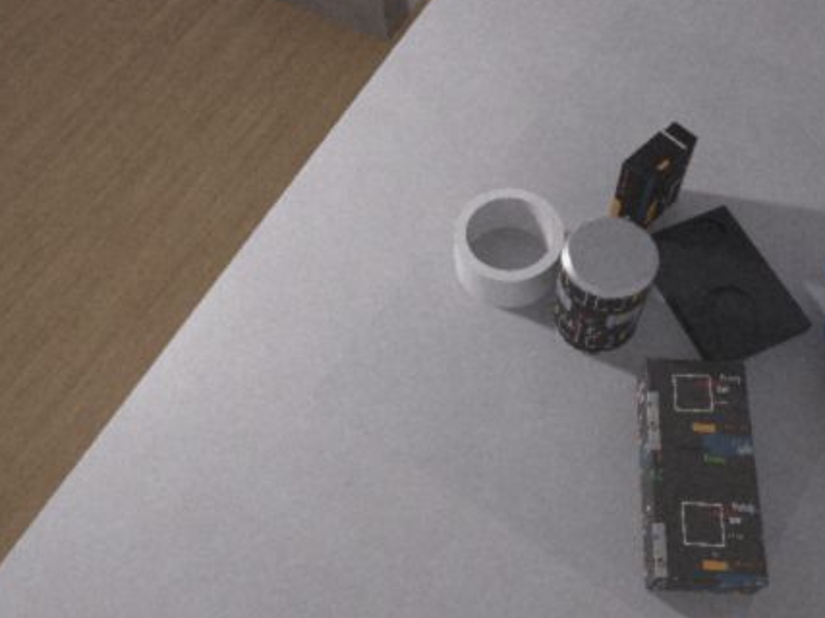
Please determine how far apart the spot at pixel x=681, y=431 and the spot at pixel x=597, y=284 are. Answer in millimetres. 129 mm.
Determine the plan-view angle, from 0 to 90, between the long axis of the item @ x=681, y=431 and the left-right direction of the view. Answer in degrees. 85 deg.
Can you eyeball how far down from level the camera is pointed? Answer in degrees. 62 deg.
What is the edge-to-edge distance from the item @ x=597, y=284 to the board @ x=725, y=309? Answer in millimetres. 29 mm.
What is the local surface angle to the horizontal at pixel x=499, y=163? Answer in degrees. 2 deg.
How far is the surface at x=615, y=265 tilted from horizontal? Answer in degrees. 0 deg.
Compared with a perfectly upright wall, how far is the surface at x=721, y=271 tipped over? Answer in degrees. 90 deg.
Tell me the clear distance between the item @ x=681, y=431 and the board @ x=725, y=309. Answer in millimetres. 9 mm.
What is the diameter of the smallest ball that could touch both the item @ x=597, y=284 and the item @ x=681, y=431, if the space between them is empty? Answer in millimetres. 30 mm.
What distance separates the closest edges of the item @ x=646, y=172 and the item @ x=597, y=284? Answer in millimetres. 51 mm.
